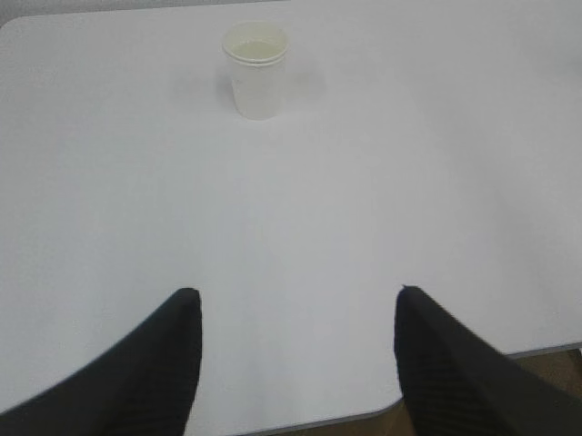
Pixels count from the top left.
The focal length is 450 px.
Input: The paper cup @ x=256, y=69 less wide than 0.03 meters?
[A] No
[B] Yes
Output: [A]
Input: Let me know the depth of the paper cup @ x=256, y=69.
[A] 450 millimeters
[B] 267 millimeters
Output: [A]
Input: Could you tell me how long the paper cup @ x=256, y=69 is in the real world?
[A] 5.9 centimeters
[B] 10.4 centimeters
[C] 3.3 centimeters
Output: [B]
